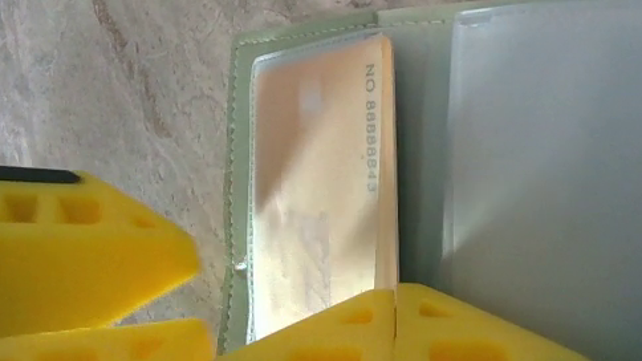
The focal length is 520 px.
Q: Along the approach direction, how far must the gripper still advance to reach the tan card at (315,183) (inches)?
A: 1.2 inches.
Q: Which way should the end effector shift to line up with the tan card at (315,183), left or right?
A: Left.
